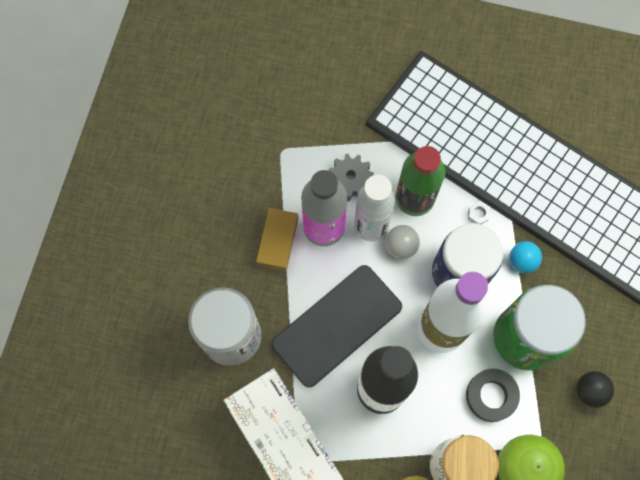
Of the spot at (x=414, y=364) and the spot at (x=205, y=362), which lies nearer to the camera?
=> the spot at (x=414, y=364)
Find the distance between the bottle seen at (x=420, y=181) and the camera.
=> 0.993 m
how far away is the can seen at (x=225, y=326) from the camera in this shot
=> 0.947 m
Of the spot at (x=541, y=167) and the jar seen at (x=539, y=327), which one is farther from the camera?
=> the spot at (x=541, y=167)
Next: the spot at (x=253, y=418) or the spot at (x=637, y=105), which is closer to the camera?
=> the spot at (x=253, y=418)
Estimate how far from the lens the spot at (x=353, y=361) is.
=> 1.044 m
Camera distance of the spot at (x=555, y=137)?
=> 1.112 m
